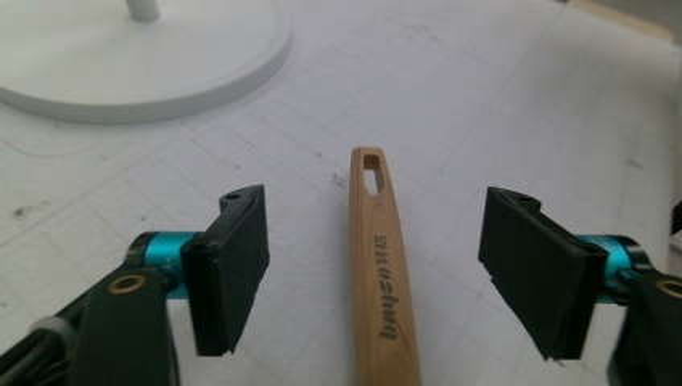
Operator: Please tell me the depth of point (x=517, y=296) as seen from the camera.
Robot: 8.7 centimeters
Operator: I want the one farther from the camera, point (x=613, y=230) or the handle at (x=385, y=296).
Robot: point (x=613, y=230)
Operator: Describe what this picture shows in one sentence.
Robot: Two black gripper fingers with blue parts sit on either side of a wooden handle on a marked white surface, with a round white base behind.
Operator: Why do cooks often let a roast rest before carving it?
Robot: Resting helps the meat keep more of its juices when it is cut.
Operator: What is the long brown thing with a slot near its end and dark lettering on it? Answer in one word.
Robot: Handle
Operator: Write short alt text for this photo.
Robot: A wooden handle lies between the black fingers of a gripper on a white surface.
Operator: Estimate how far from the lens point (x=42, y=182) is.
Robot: 16.7 centimeters
